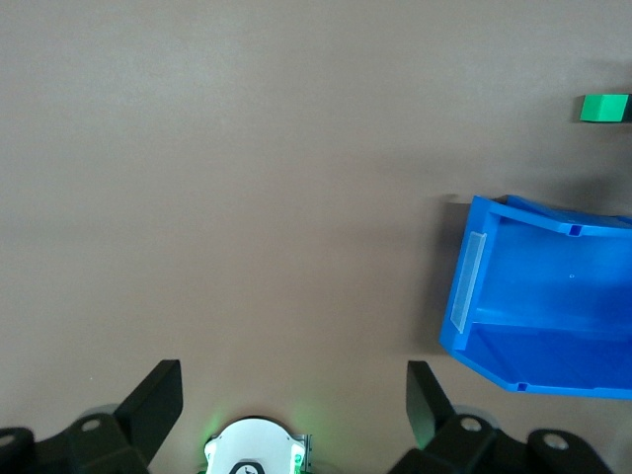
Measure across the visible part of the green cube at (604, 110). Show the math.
True size ~ 3.4 cm
Opposite edges: (604, 95), (604, 121)
Size in pixels = 121 - 95 = 26 px
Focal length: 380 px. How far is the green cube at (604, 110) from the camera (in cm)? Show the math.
Depth = focal length * true size / size in pixels = 380 * 3.4 / 26 = 49.7 cm
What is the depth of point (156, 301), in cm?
62.0
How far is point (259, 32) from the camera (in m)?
0.497
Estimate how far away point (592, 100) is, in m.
0.510
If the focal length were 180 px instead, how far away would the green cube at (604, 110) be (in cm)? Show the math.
Depth = focal length * true size / size in pixels = 180 * 3.4 / 26 = 23.5 cm
